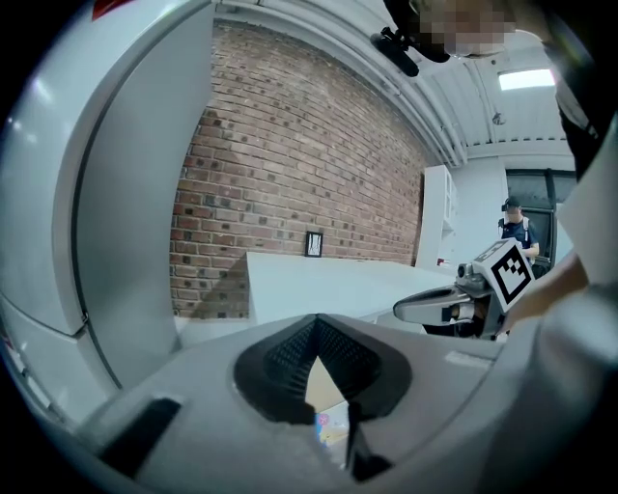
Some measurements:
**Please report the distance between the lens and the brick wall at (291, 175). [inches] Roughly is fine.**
Roughly 31in.

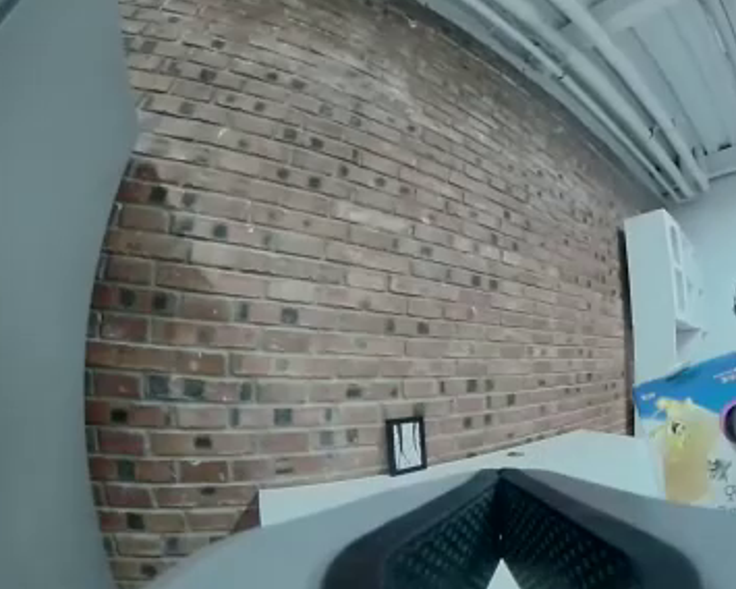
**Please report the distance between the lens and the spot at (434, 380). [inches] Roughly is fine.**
Roughly 35in.

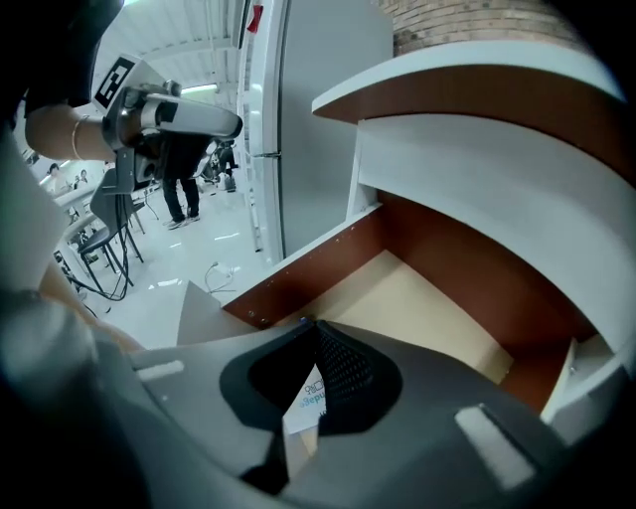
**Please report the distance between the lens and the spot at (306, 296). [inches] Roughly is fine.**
Roughly 10in.

